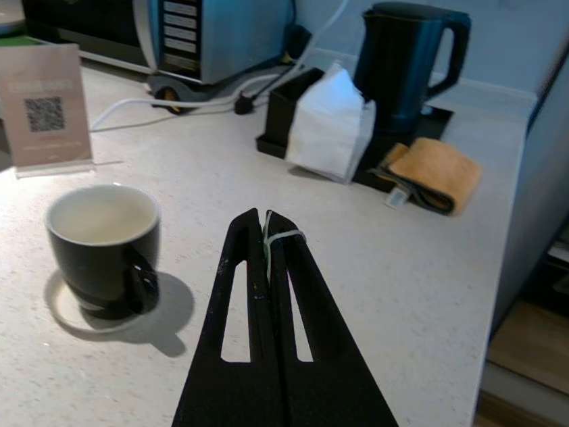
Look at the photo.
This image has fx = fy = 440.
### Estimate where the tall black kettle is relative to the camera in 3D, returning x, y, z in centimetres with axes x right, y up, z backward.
[27.7, 29.0, -68.1]

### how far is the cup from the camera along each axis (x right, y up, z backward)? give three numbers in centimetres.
[-9.1, 0.2, -32.6]

